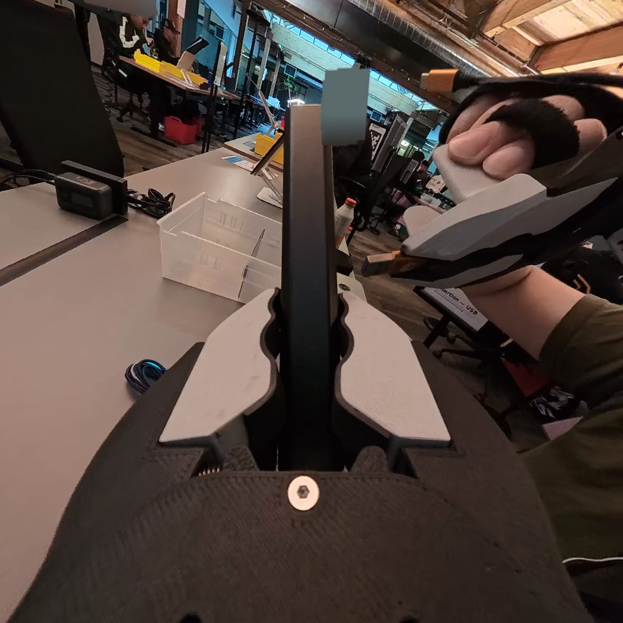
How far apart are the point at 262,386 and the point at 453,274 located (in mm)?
115

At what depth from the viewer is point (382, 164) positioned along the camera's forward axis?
1.73 meters

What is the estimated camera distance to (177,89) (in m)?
3.49

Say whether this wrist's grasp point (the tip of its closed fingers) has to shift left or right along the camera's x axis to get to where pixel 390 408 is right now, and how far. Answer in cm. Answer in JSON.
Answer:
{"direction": "right", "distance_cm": 2.1}

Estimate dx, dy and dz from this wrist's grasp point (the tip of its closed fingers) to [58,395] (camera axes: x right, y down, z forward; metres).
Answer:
(-0.253, 0.093, 0.118)

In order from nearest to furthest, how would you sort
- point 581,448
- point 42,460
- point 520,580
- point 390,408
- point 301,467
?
point 520,580 → point 390,408 → point 301,467 → point 42,460 → point 581,448

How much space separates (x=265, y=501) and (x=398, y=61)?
22.590 ft

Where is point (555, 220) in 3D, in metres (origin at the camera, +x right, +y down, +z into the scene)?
(0.116, -0.043, 0.124)

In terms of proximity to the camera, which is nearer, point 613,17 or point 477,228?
point 477,228

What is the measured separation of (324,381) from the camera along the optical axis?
0.10 metres

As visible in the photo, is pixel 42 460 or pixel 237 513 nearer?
pixel 237 513

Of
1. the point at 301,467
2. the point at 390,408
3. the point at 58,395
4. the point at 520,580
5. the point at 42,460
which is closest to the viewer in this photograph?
the point at 520,580

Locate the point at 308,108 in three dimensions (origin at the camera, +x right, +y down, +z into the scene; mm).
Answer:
(-1, -98, 125)

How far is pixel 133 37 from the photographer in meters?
3.17

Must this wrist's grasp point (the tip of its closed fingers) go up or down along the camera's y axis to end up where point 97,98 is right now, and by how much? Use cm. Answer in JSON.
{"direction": "up", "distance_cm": 69.0}

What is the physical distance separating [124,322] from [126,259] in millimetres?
159

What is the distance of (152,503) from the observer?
49mm

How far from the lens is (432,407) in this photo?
7.0cm

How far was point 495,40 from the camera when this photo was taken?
440.3 cm

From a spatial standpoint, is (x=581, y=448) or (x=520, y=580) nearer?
(x=520, y=580)

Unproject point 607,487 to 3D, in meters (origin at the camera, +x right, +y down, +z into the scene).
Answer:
(0.295, 0.175, 0.260)

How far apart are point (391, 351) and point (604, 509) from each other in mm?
353

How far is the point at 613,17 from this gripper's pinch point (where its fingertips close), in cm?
633.0

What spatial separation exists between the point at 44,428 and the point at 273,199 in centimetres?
111.8

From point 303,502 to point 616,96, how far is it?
21.6 cm

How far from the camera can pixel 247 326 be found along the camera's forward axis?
101 millimetres

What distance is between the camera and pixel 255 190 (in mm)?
1178
